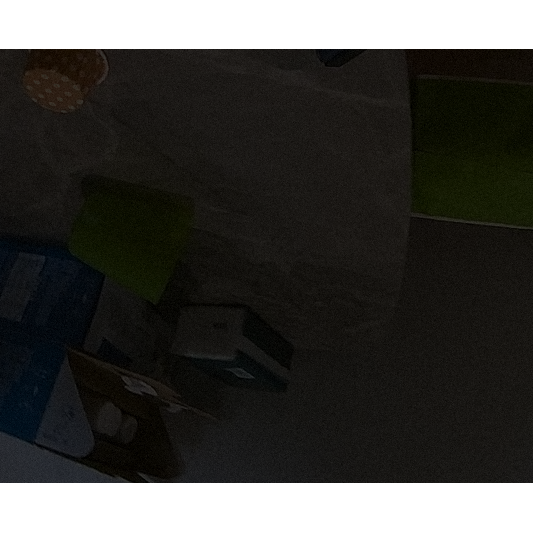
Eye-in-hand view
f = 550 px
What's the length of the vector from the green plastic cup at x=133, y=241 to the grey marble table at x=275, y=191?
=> 0.110 metres
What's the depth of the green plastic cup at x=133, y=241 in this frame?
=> 0.392 metres
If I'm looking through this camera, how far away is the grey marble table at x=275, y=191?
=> 0.382 metres
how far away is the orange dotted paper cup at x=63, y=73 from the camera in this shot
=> 0.257 metres
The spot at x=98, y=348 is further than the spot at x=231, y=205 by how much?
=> 0.113 metres
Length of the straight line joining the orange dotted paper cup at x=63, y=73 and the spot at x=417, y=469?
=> 0.592 metres
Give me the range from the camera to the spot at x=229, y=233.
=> 0.453 metres
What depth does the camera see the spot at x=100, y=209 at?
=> 0.400 metres
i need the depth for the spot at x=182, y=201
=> 0.417 metres
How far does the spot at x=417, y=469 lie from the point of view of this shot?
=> 0.627 metres
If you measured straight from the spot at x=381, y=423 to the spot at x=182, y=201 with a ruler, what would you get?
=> 0.410 metres
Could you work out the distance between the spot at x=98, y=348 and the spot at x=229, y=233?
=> 0.186 metres
